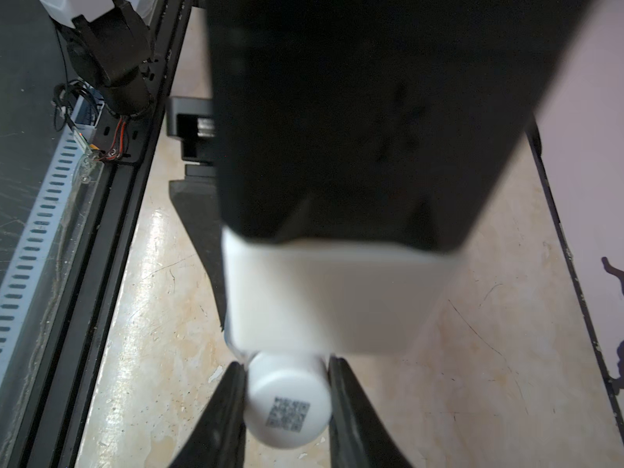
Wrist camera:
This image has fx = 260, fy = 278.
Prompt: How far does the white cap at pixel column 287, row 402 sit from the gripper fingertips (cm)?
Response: About 1.1 centimetres straight-line.

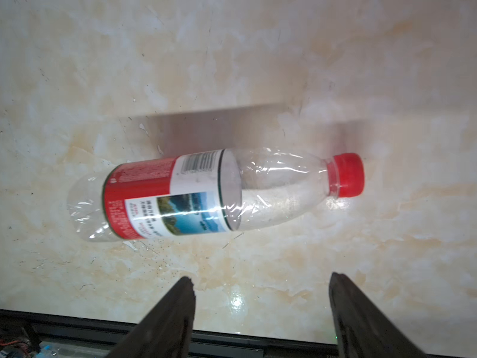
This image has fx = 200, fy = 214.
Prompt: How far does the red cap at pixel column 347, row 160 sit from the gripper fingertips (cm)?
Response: About 9.8 centimetres straight-line.

